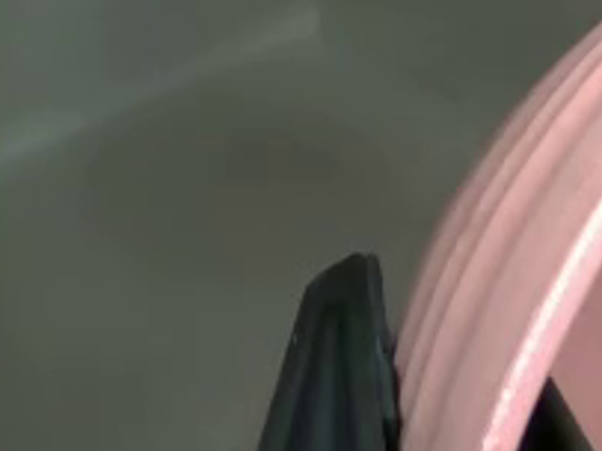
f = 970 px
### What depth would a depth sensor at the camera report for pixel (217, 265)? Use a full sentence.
The estimated depth of pixel (217, 265) from the camera is 540 millimetres.

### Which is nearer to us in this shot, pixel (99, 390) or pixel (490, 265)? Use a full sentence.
Measured from the camera, the closer of pixel (99, 390) and pixel (490, 265) is pixel (490, 265).

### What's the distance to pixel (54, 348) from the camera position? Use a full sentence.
Looking through the camera, pixel (54, 348) is about 501 millimetres away.

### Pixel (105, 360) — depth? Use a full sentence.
The camera depth at pixel (105, 360) is 490 millimetres.

